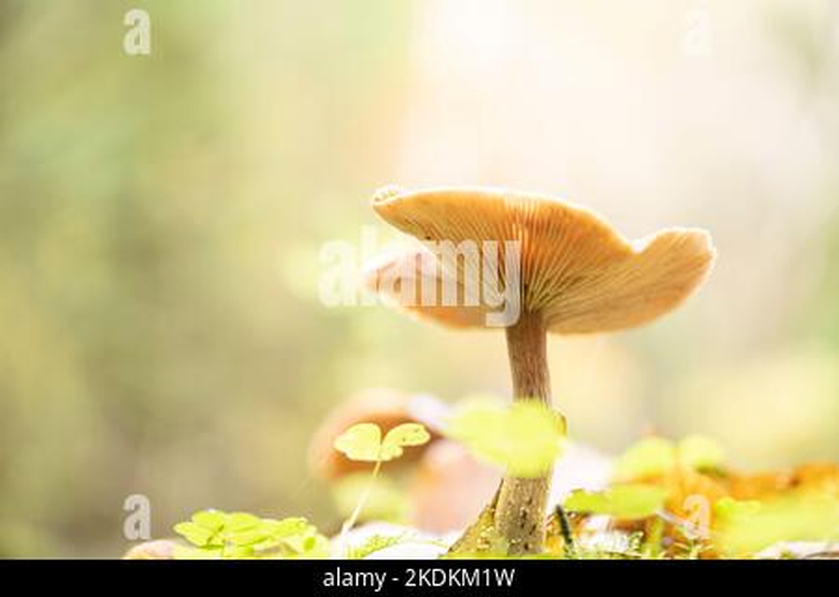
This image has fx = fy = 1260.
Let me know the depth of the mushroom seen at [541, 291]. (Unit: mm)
roughly 277 millimetres
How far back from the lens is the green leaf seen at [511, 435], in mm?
roughly 225 millimetres
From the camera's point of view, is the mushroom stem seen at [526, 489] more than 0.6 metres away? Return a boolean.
false
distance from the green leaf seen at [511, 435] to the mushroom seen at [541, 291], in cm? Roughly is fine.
roughly 6 centimetres
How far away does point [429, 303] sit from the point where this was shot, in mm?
roughly 307 millimetres
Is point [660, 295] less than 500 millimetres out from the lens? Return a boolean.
true
